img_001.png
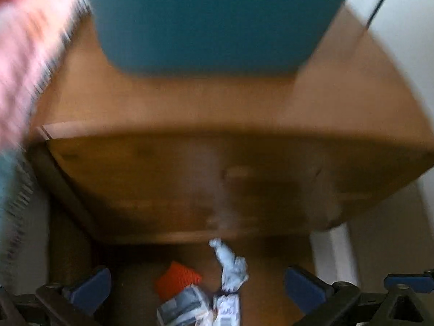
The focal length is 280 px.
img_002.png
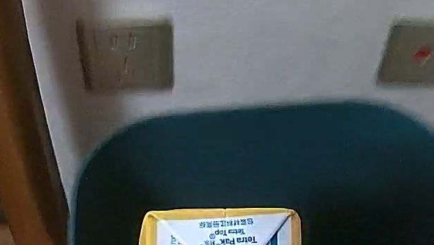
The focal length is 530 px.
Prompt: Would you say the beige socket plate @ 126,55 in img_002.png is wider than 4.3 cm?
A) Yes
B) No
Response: A

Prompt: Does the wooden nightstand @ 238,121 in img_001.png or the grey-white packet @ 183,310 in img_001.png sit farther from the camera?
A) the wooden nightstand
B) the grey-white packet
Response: B

